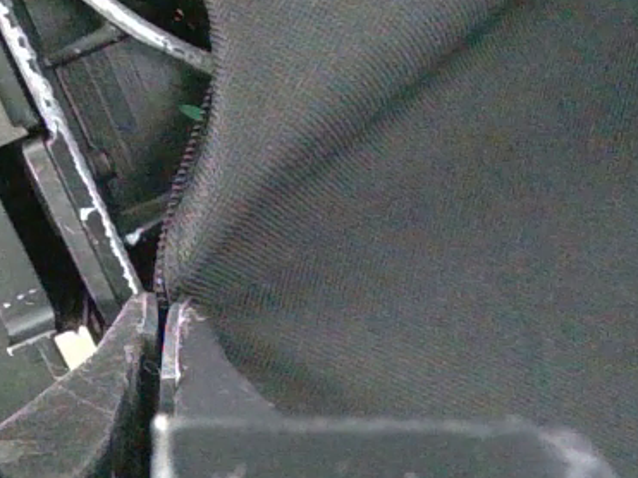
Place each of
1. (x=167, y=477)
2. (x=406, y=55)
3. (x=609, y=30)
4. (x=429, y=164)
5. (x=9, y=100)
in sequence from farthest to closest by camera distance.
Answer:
(x=609, y=30) > (x=429, y=164) > (x=406, y=55) > (x=9, y=100) > (x=167, y=477)

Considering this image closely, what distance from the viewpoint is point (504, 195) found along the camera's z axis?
0.21 m

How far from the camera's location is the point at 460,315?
20.9 centimetres

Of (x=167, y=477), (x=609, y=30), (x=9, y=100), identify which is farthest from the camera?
(x=609, y=30)

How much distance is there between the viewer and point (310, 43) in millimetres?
154

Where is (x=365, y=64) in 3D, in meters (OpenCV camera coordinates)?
(0.009, -0.036, 0.157)

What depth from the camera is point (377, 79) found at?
15.9cm

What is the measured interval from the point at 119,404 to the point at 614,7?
0.19 metres

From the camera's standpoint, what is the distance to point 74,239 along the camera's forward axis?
14.7cm

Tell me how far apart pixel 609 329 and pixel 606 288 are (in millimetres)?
11

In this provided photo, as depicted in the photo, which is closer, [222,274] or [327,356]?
[222,274]

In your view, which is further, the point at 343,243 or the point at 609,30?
the point at 609,30

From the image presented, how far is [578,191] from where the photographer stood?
0.726 feet

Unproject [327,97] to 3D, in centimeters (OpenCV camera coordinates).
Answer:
(0.1, -2.9, 15.3)

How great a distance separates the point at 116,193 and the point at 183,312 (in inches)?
1.62

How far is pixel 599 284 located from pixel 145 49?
0.14 meters

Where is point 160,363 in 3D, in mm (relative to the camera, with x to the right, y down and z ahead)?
(-25, 20, 116)

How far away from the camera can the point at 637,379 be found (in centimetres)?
22.4

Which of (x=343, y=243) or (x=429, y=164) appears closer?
(x=343, y=243)

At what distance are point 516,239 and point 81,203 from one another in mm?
123

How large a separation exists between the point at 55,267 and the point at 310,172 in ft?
0.19

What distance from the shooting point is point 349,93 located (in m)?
0.16

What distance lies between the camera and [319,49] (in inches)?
6.06
